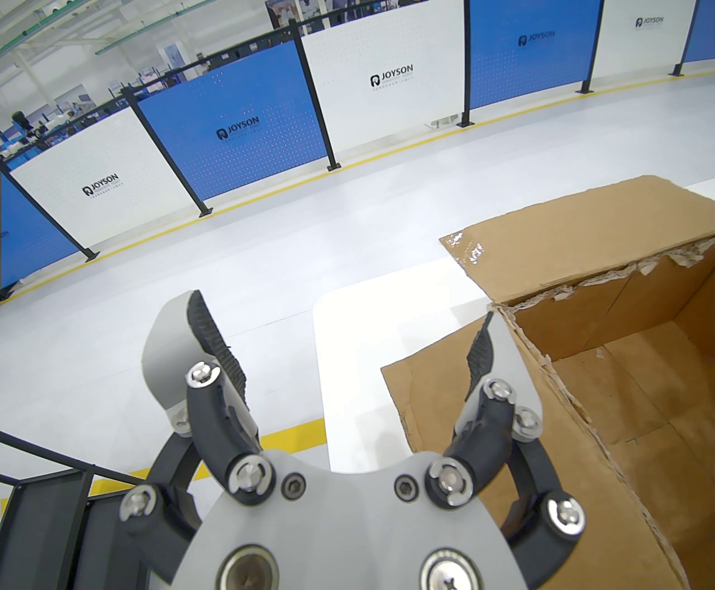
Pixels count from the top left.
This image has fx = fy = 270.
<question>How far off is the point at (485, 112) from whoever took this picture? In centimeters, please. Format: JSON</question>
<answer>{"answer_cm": 268.8}</answer>
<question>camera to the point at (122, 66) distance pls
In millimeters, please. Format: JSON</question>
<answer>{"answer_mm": 2627}</answer>
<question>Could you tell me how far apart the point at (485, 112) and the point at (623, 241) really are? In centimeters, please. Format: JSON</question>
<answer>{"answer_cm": 333.1}</answer>
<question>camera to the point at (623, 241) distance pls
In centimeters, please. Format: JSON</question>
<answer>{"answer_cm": 23.8}</answer>
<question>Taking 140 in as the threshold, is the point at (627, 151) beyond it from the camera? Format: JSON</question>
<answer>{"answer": false}</answer>
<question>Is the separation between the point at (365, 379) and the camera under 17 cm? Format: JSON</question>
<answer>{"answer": false}</answer>
